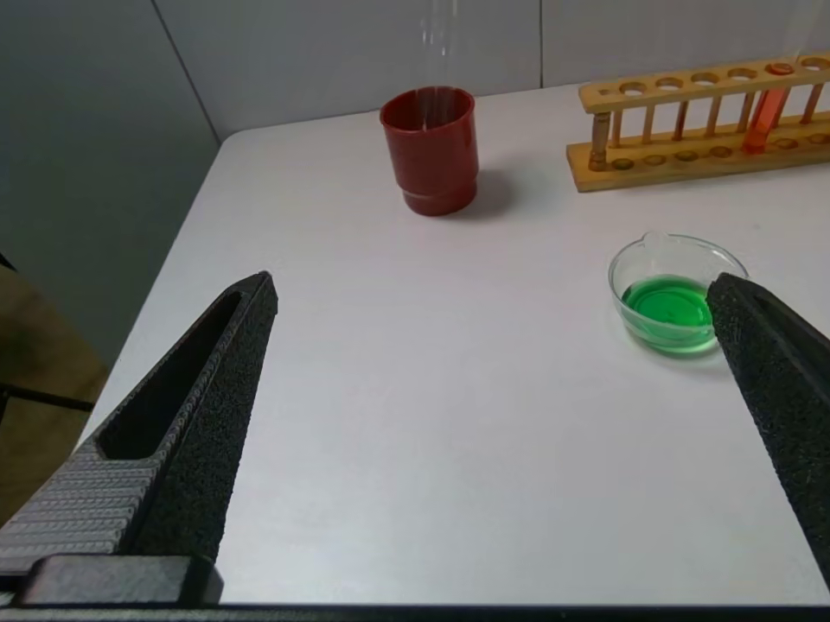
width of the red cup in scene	7.5 centimetres
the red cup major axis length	11.7 centimetres
